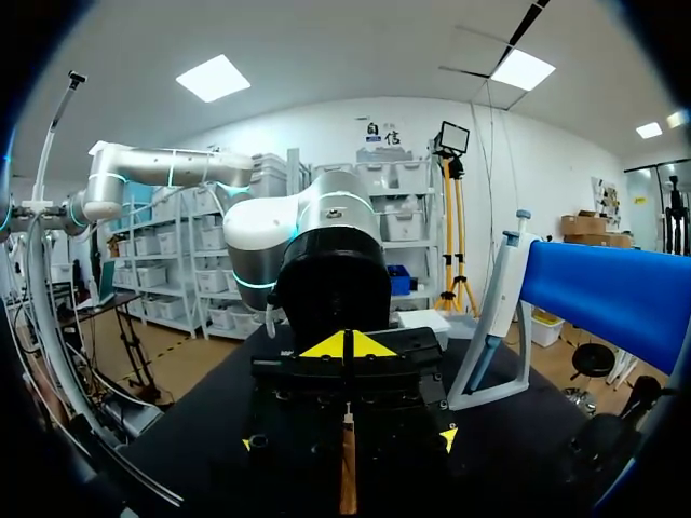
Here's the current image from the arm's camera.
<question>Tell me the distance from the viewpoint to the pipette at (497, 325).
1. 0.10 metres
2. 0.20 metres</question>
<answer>2.</answer>
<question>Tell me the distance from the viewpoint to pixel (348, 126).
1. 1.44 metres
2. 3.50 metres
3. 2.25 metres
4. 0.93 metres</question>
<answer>3.</answer>
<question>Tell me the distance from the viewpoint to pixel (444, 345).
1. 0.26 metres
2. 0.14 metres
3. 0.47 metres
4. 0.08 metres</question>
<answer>3.</answer>
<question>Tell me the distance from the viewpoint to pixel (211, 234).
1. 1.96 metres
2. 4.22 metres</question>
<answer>1.</answer>
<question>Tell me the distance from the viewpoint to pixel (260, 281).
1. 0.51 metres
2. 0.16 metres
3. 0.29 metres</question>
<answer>3.</answer>
